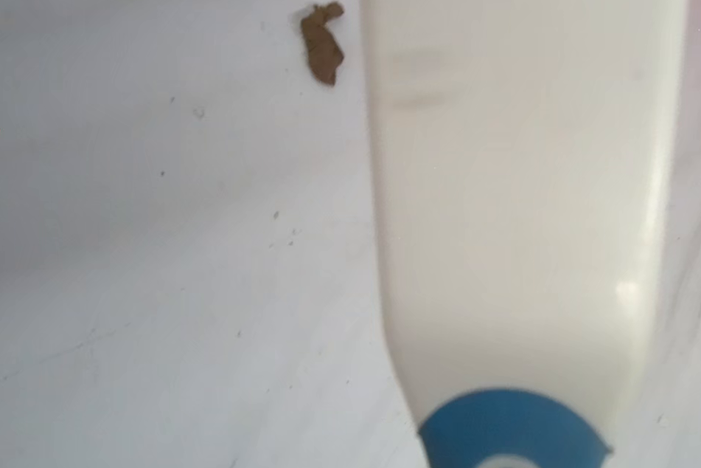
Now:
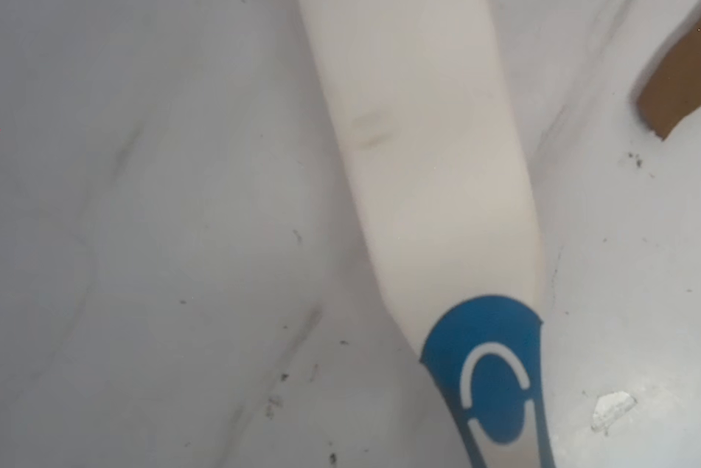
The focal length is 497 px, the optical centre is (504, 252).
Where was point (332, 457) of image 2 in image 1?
out of view
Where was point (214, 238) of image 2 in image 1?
out of view
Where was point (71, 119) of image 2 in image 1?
[199, 462]
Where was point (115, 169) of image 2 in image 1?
out of view
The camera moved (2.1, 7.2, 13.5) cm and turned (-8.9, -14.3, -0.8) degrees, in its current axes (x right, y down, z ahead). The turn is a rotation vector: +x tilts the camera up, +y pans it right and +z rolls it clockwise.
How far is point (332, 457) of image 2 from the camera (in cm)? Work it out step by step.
In image 1: out of view, so can't triangulate
Estimated depth ≈ 11.8 cm
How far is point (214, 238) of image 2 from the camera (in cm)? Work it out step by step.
In image 1: out of view, so can't triangulate
Estimated depth ≈ 11.2 cm
